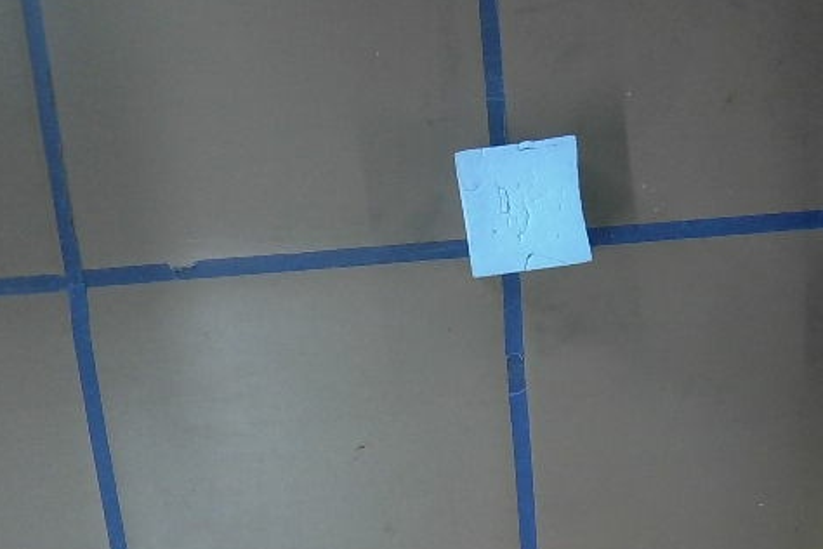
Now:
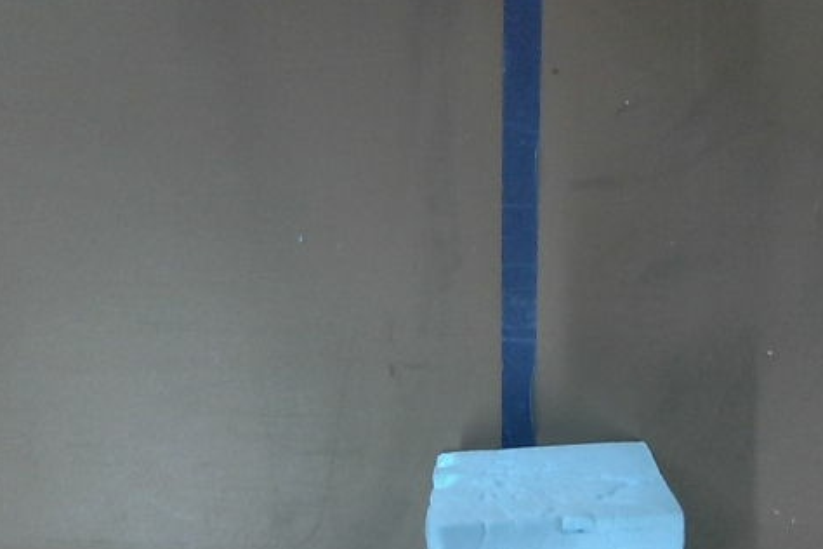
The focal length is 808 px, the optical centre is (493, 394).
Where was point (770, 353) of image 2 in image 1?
[629, 95]
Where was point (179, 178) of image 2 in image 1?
[314, 26]
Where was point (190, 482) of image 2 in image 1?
[324, 197]
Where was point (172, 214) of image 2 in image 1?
[311, 46]
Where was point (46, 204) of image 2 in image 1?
[245, 47]
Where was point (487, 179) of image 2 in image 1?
[472, 13]
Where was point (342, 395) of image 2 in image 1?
[404, 139]
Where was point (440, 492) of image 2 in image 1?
[460, 157]
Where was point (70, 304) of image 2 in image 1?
[258, 101]
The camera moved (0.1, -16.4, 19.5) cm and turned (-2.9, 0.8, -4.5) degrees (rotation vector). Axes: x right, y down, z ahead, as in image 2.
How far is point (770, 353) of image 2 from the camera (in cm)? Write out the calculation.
In image 1: (629, 95)
Lens distortion: small
Without the rotation = (629, 95) rotated by (2.9, -0.8, 4.5) degrees = (645, 60)
Shift in y = 60 − 353 = -293 px
Pixels from centre = 60 − 394 = -334 px
Depth = (focal length × move down − pixels from centre × move ahead) ÷ shift = (808 × (-16.4) − (-334) × 19.5) ÷ (-293) = (-13251.2 − (-6513)) ÷ (-293) = -6738.2 ÷ (-293) = 23.0 cm
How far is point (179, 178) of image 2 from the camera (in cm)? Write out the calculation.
In image 1: (314, 26)
Lens distortion: small
Without the rotation = (314, 26) rotated by (2.9, -0.8, 4.5) degrees = (329, -40)
Shift in y = -40 − 178 = -218 px
Pixels from centre = -40 − 394 = -434 px
Depth = (focal length × move down − pixels from centre × move ahead) ÷ shift = (808 × (-16.4) − (-434) × 19.5) ÷ (-218) = (-13251.2 − (-8463)) ÷ (-218) = -4788.2 ÷ (-218) = 22.0 cm
